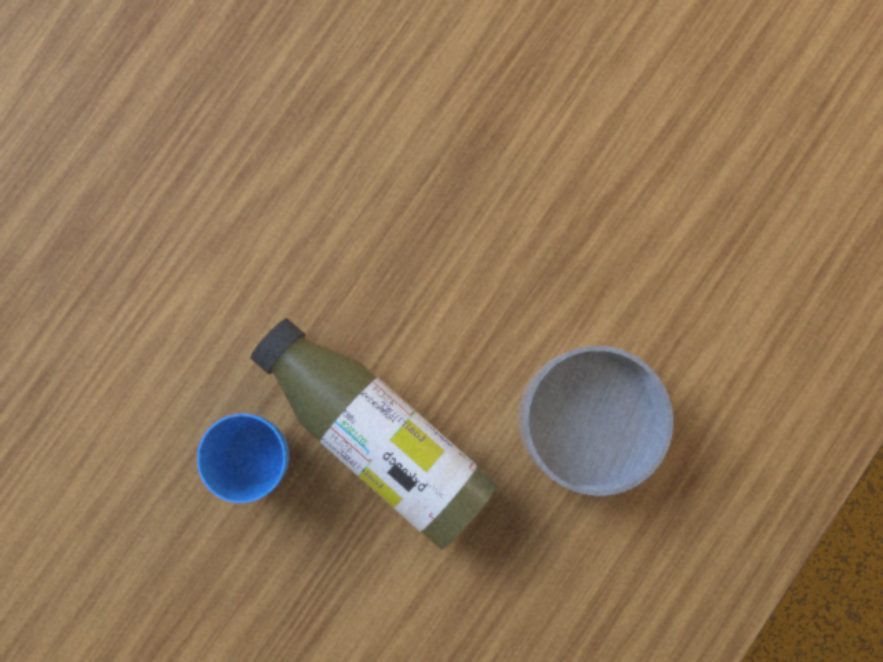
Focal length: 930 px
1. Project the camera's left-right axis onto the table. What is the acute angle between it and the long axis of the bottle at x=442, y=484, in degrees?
41
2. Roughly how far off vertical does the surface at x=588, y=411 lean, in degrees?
90
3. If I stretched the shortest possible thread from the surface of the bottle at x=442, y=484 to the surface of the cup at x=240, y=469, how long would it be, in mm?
10
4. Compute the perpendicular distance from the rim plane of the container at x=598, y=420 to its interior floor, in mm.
29
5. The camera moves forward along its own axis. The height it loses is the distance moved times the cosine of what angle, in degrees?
4
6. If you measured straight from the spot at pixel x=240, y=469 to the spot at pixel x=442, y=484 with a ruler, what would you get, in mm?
119
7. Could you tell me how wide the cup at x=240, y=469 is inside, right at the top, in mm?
44
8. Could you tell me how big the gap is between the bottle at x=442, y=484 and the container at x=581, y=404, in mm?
24
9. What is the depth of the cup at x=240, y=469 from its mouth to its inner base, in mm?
40
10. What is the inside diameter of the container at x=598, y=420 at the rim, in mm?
74
